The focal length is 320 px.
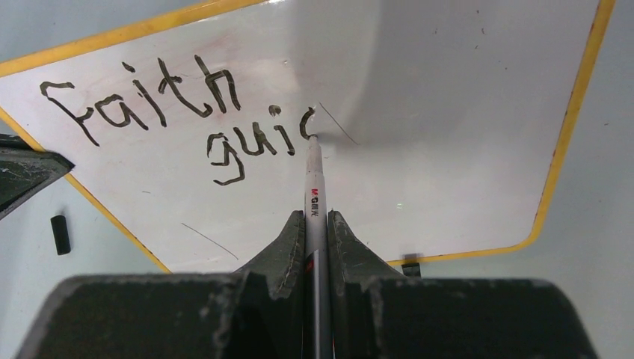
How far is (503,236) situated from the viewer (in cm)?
22.9

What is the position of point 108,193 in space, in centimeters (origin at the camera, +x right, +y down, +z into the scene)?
(-14.2, 0.8, 21.3)

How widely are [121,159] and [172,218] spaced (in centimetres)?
5.5

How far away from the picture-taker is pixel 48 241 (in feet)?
1.144

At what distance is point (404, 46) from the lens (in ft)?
0.462

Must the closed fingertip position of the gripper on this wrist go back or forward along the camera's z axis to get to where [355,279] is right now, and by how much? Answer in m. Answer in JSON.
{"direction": "back", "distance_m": 0.076}

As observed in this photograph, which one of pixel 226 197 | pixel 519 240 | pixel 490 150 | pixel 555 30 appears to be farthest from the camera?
pixel 519 240

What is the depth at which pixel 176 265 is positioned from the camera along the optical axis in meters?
0.269

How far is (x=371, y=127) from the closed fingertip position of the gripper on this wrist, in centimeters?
5.7

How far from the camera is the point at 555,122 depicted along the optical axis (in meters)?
0.164

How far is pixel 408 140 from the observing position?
0.175 m

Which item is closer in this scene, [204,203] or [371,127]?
[371,127]

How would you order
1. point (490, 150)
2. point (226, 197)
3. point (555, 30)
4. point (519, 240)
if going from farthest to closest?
point (519, 240), point (226, 197), point (490, 150), point (555, 30)

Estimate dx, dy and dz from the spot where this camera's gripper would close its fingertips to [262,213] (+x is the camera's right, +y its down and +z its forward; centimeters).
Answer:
(-3.9, 0.5, 7.3)

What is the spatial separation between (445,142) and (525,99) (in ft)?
0.137

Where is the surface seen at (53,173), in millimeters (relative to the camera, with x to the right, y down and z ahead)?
(-163, -5, 194)

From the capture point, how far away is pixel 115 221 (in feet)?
0.765

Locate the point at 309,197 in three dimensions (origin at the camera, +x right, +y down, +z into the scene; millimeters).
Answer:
(-5, 7, 136)

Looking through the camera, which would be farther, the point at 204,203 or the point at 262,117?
the point at 204,203

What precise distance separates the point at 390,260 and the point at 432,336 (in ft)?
0.766

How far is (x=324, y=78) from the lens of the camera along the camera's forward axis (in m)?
0.153

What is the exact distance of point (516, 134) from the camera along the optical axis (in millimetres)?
170

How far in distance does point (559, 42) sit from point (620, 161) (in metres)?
0.173

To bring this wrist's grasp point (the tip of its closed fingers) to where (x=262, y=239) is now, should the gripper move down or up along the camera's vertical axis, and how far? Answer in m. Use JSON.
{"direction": "down", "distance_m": 0.027}

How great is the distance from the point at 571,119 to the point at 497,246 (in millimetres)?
110

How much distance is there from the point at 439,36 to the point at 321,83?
0.056 m

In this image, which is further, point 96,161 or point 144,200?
point 144,200
